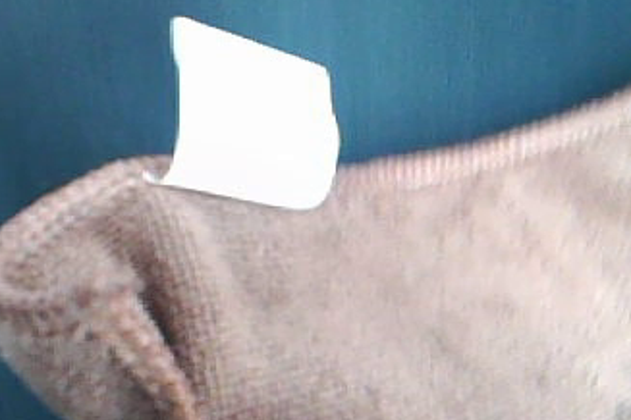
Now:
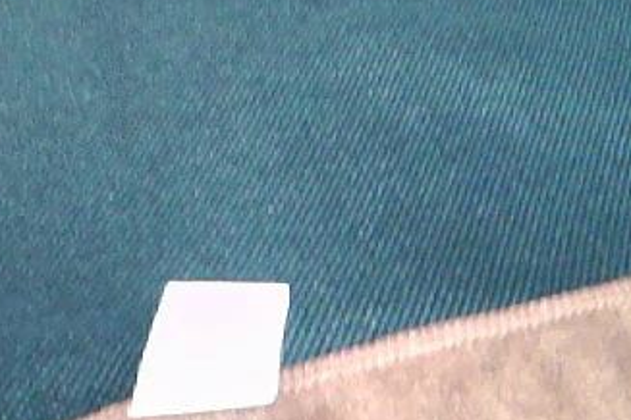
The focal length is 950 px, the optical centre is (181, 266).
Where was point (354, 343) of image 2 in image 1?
moved
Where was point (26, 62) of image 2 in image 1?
out of view
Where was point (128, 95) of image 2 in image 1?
out of view
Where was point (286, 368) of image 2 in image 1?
moved
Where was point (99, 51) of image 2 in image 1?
out of view
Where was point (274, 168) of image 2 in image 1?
out of view
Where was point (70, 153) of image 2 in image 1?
out of view
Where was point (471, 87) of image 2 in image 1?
out of view
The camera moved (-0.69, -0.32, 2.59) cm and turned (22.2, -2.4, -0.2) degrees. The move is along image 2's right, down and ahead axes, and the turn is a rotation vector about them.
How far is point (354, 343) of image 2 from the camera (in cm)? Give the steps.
Same point in image 1: it moved, so can't triangulate
Estimated depth ≈ 20.8 cm
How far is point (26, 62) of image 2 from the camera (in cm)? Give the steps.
Same point in image 1: out of view, so can't triangulate
Estimated depth ≈ 25.6 cm
